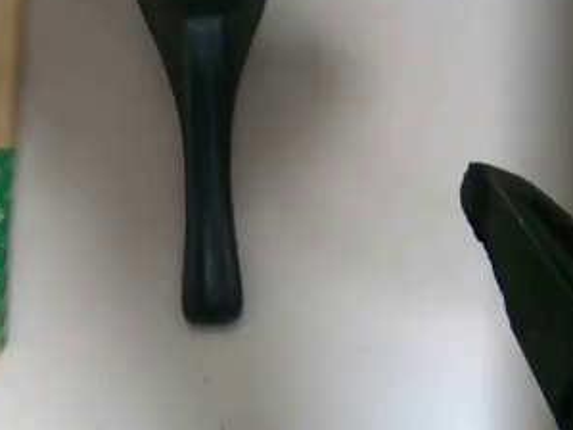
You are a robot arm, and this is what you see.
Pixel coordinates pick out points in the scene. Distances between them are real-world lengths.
How far is the spot at pixel (324, 350) away from the spot at pixel (378, 71)? A rough figure will do. Say it as you would aloud.

ten centimetres

Estimate the camera's range to the spot at pixel (324, 350). A rough figure will do. Say it as you would aloud.

twenty-three centimetres

So is the spot at pixel (378, 71) further from the camera than 50 centimetres, would you say?

no

Give me the range from the camera to the spot at pixel (349, 392). A rough figure will do. Say it as you would aloud.

twenty-three centimetres

please estimate depth for the spot at pixel (401, 402)
A rough figure will do. Say it as you would aloud.

twenty-three centimetres

Find out if the spot at pixel (412, 269) is farther than 10 centimetres from the camera

yes

